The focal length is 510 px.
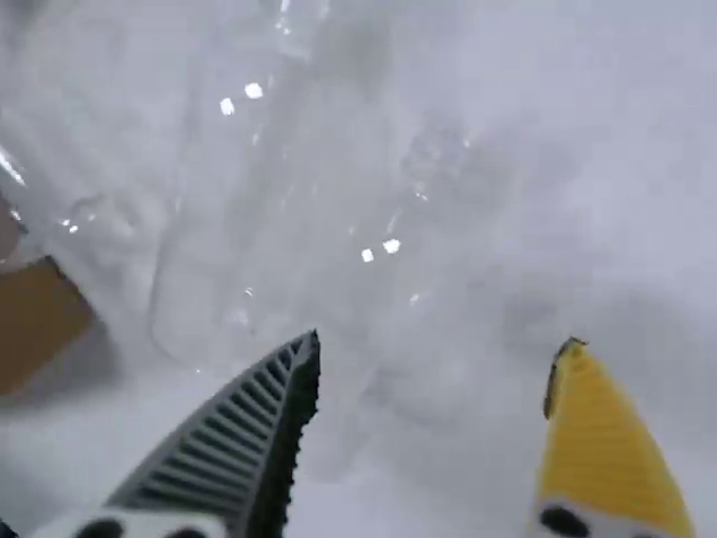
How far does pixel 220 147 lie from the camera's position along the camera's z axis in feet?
0.56

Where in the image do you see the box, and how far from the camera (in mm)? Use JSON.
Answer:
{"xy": [33, 319], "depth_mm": 216}

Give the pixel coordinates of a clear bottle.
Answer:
[258,201]

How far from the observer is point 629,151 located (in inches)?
5.32

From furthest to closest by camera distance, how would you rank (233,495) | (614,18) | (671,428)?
(671,428), (614,18), (233,495)

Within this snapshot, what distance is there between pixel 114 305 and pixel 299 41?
144 mm

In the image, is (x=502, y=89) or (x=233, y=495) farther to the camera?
(x=502, y=89)

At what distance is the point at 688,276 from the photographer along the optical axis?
145 mm

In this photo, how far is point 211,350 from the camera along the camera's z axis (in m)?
0.22

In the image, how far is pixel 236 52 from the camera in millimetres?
153

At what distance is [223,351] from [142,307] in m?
0.04

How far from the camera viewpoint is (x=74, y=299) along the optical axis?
8.99 inches

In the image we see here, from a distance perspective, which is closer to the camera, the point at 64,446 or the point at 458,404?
the point at 458,404

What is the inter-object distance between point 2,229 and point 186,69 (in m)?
0.12

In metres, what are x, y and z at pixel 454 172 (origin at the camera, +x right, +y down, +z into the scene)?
(0.029, -0.029, 0.151)

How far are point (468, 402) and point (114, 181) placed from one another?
0.15m

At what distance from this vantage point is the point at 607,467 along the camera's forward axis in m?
0.09

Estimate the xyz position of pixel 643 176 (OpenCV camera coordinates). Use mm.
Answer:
(76, -25, 137)

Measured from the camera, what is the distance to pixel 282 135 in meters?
0.16
